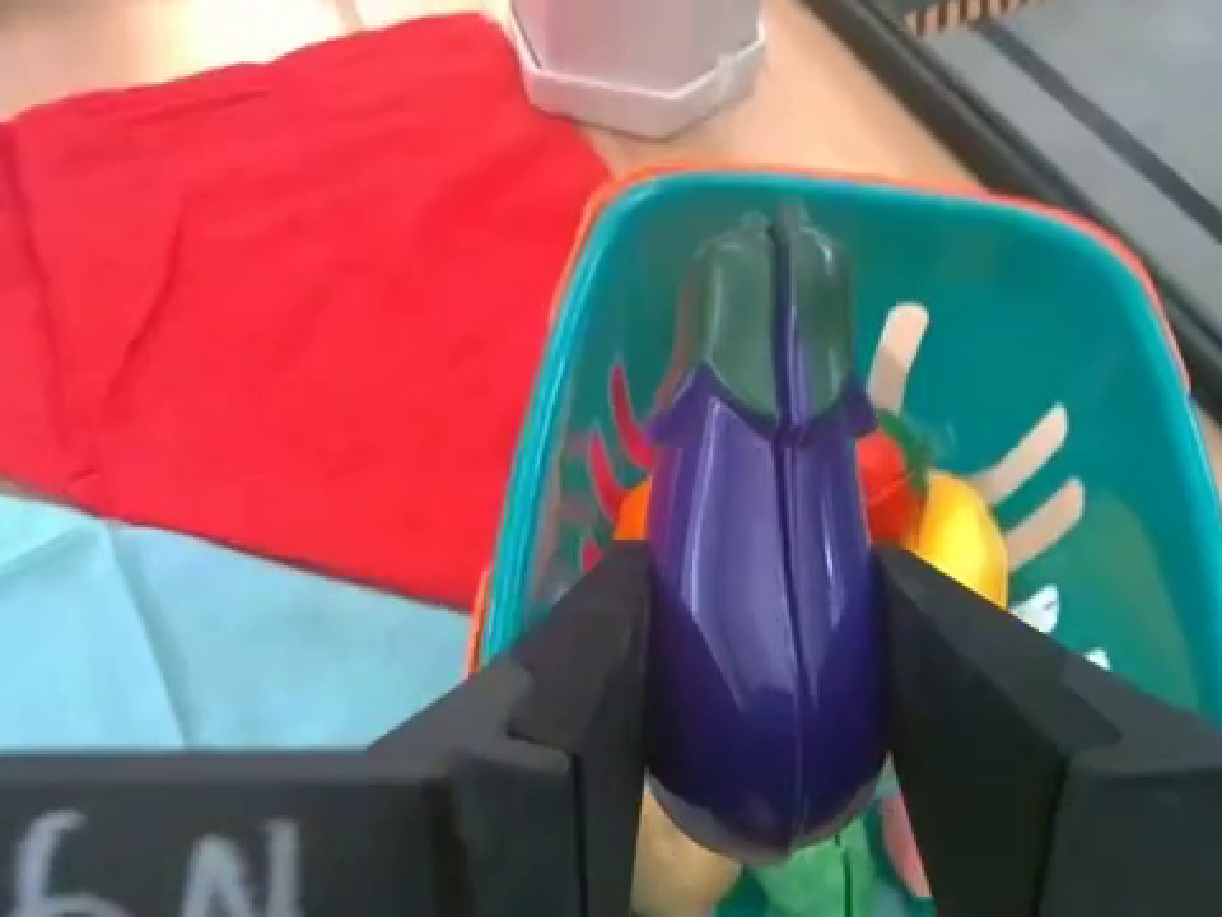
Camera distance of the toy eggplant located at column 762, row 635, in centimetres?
8.9

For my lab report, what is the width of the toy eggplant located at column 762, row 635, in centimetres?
2.6

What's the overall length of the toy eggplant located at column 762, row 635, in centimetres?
7.6

